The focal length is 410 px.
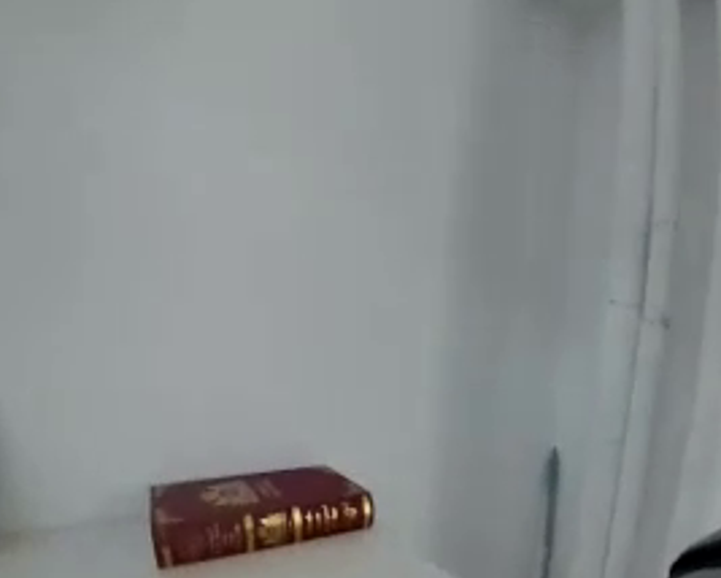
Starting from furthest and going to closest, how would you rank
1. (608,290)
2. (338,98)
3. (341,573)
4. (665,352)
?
(338,98), (608,290), (665,352), (341,573)

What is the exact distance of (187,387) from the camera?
601 mm

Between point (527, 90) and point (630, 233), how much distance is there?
51.8 centimetres

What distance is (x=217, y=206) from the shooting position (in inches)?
25.63

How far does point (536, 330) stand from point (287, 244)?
55.2cm

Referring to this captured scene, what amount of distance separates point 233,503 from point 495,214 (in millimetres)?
711

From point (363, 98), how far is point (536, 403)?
71.4 centimetres

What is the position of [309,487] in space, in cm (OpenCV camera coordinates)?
(-8.4, 26.3, 53.4)

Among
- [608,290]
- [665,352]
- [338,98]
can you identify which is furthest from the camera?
[338,98]

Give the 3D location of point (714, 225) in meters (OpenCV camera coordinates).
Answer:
(0.468, -0.129, 0.449)

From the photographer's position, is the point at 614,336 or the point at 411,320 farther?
the point at 411,320

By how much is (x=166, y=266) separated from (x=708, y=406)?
771 mm

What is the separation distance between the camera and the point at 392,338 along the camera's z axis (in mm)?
736

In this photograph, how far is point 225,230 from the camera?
652mm

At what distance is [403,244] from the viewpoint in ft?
2.51

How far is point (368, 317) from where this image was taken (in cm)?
72.4

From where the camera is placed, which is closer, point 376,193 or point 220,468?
point 220,468

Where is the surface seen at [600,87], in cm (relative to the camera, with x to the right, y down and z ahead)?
(52.8, -53.3, 90.2)

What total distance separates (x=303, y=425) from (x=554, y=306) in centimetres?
62.2

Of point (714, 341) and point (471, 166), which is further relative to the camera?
point (471, 166)

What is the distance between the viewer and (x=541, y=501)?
2.715ft

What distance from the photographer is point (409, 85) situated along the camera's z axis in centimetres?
80.3

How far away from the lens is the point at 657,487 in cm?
43.9
